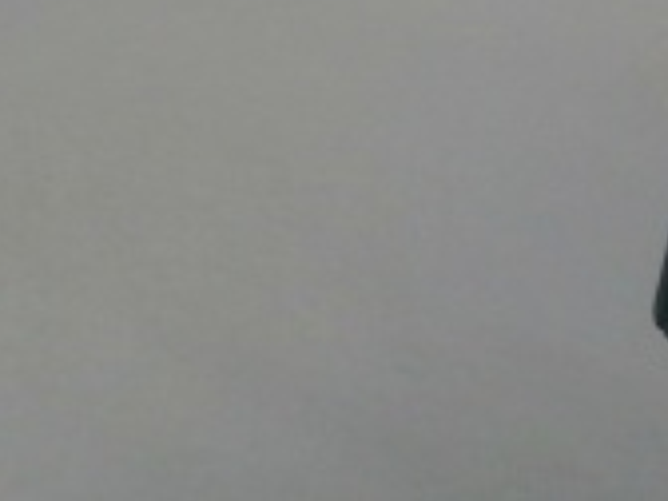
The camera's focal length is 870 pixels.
Distance of the plain white tabletop at <236, 200> from the lens?
(1) 23.3 centimeters
(2) 10.6 centimeters
(3) 2.2 centimeters
(4) 4.8 centimeters
(1)
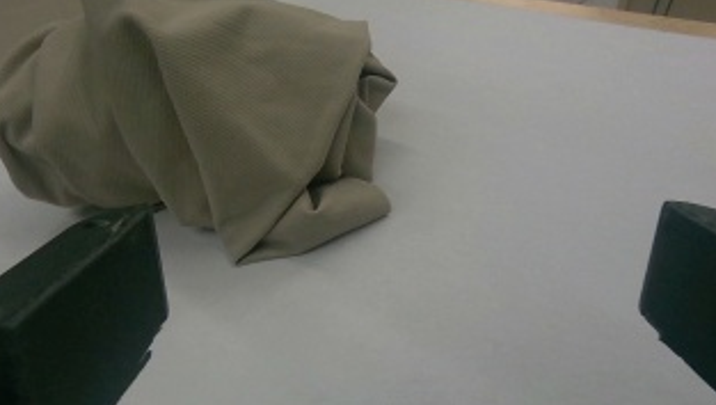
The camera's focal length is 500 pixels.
Distance of the surface at <328, 335> from the lens?
(1) 17.6 centimeters
(2) 30.6 centimeters
(3) 92.1 centimeters
(4) 53.0 centimeters
(1)
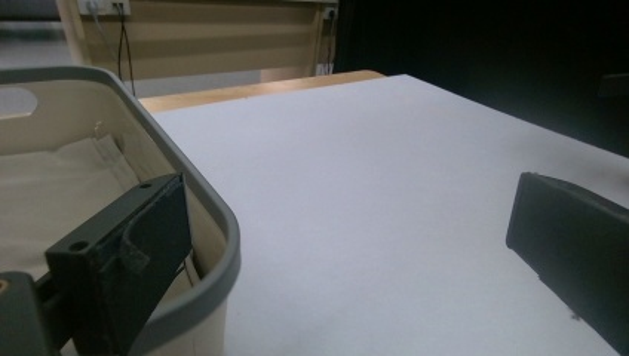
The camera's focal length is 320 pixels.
Distance of the grey-rimmed beige plastic bin at <215, 223> from the lens?
(1) 31.7 centimeters
(2) 14.9 centimeters
(2)
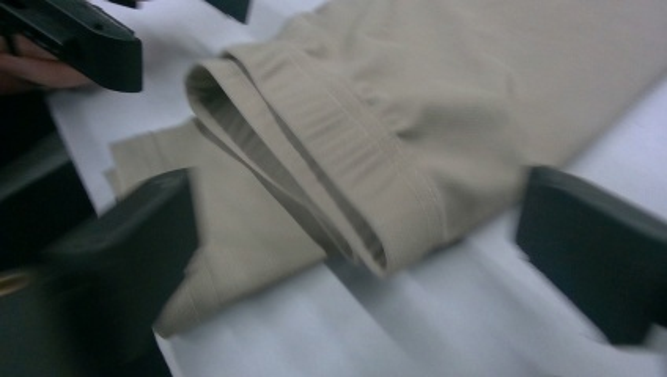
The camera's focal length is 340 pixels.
Distance of the surface at <601, 313> from the lens?
(1) 6.4 centimeters
(2) 3.9 centimeters
(1)
